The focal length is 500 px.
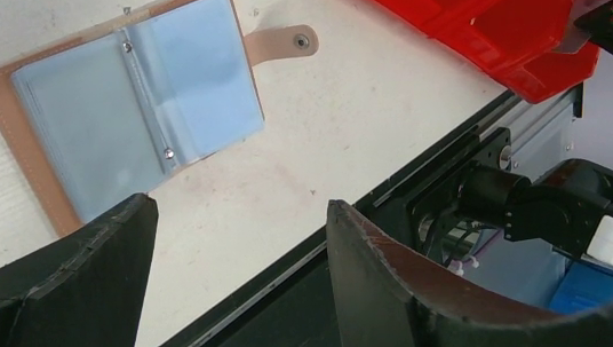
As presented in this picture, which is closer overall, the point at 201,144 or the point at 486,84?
the point at 201,144

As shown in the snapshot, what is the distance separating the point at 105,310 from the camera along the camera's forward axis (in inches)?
3.92

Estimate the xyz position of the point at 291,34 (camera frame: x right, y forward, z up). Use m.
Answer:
(-0.011, 0.325, 0.092)

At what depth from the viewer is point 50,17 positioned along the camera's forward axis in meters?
0.245

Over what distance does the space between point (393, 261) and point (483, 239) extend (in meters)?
0.599

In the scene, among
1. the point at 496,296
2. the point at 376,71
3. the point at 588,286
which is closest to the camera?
the point at 496,296

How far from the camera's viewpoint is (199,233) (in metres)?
0.350

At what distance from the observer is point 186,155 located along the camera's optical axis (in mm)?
319

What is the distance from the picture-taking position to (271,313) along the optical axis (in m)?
0.423

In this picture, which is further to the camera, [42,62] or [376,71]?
[376,71]

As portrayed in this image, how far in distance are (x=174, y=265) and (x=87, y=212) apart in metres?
0.083

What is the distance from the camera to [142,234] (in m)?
0.130

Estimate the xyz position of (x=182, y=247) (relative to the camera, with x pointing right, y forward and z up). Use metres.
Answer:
(-0.087, 0.342, -0.052)

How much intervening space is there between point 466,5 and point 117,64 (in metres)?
0.277

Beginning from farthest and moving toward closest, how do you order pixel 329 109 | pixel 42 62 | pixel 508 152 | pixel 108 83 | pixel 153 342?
1. pixel 508 152
2. pixel 329 109
3. pixel 153 342
4. pixel 108 83
5. pixel 42 62

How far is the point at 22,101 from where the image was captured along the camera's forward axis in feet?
0.786

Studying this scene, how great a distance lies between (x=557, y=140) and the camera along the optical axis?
75.5cm

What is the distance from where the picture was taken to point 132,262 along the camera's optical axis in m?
0.119

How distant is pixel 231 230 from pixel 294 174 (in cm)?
6.9

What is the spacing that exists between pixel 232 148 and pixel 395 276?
0.273 meters

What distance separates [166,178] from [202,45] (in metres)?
0.086

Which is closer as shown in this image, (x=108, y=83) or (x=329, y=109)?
(x=108, y=83)

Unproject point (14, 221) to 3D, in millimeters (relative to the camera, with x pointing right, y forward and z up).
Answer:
(-161, 258, -27)
